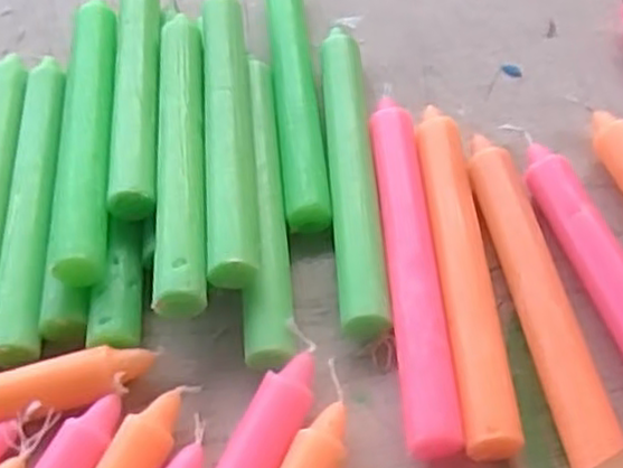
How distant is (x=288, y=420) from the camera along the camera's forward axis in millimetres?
275

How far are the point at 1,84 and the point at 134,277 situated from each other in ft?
0.472

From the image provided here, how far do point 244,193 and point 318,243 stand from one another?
0.127ft

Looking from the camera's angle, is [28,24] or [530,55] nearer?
[530,55]

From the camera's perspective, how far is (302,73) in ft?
1.254

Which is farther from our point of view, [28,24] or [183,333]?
[28,24]

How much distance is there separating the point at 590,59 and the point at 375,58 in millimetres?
104

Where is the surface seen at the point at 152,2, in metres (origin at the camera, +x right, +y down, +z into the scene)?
(-0.079, -0.115, 0.402)

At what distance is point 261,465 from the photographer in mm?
266

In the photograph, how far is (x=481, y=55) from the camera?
39.3 cm

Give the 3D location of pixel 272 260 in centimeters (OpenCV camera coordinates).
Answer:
(-1.5, 1.0, 31.5)

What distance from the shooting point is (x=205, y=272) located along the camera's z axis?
0.299 metres

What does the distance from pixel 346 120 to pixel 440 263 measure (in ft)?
0.292

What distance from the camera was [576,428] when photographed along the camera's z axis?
0.259m

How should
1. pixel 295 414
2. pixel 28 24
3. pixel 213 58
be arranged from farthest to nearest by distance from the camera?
pixel 28 24
pixel 213 58
pixel 295 414

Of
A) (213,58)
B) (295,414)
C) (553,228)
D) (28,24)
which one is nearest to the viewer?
(295,414)

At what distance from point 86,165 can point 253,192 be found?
0.232 feet

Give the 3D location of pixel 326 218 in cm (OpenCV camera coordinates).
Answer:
(0.6, -0.6, 33.1)

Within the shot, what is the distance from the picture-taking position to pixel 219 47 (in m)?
0.368

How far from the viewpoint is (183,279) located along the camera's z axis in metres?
0.292

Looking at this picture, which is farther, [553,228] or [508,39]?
[508,39]

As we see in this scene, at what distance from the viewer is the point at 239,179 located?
1.065 ft

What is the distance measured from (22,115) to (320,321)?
0.585 ft
